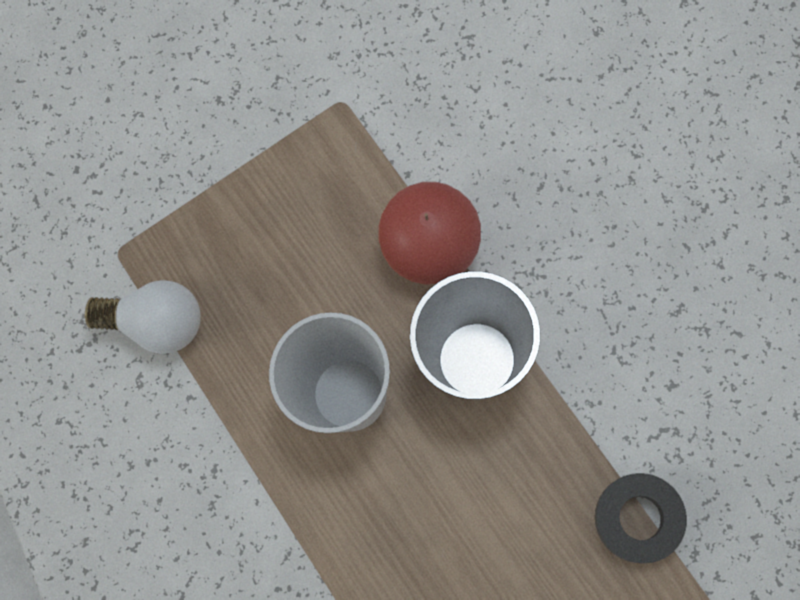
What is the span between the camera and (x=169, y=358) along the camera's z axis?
0.879 meters

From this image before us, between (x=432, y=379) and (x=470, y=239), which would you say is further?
(x=470, y=239)

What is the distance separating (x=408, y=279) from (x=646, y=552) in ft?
0.878

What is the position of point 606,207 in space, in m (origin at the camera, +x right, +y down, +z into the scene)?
(0.166, -0.074, 0.877)

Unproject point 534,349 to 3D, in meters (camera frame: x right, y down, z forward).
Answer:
(0.092, 0.034, 0.748)

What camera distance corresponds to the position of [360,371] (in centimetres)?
85.7

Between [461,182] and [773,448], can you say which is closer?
[773,448]

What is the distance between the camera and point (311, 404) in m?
0.836

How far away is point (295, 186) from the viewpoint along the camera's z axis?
901 mm

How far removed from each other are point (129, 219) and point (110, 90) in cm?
11.9

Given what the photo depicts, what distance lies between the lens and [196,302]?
33.61 inches

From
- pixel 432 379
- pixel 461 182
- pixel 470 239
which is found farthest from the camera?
pixel 461 182

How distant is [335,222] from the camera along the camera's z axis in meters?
0.891

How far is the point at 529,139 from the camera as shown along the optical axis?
0.895 meters

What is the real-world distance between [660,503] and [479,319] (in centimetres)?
19.2

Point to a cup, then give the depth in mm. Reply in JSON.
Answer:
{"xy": [474, 335], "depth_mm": 856}

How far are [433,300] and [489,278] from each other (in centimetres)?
4.3

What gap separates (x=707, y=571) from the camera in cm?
80.7
